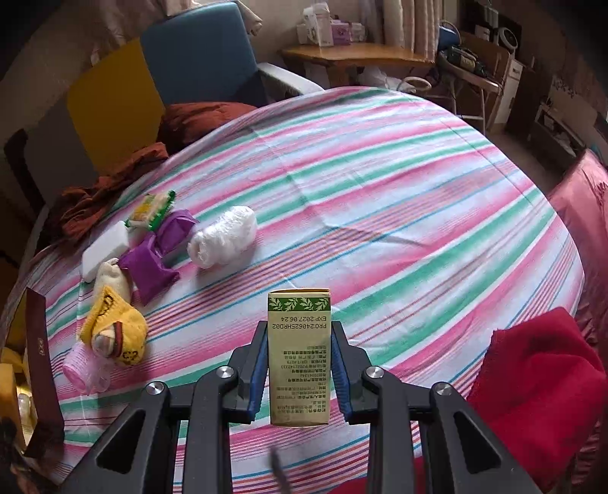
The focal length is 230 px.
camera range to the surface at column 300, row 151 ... 30.0 cm
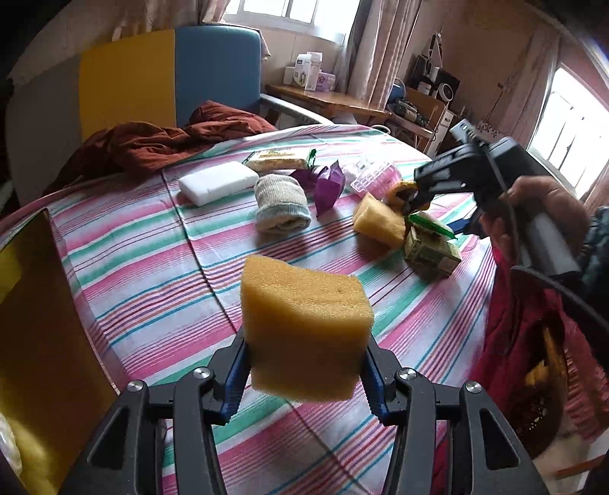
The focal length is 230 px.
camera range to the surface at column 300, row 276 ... 10.2 cm
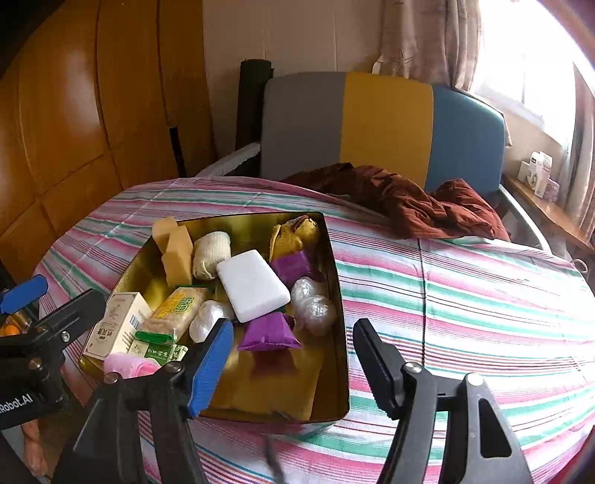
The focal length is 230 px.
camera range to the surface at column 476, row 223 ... 33.5 cm
